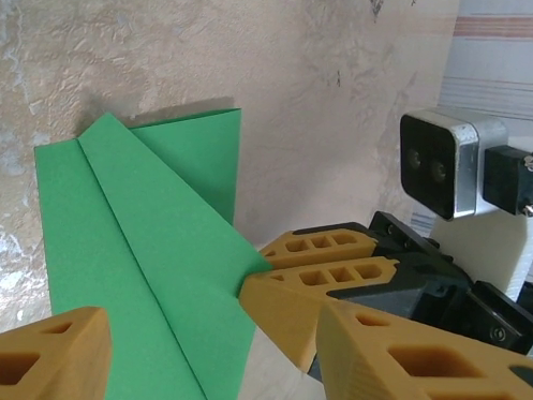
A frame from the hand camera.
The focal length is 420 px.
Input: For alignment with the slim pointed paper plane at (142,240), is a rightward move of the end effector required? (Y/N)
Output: N
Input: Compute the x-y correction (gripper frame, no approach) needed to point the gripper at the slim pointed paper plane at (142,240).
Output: left: 2.5 centimetres, down: 2.2 centimetres
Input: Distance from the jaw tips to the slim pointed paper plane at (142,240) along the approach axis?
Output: 6.1 centimetres
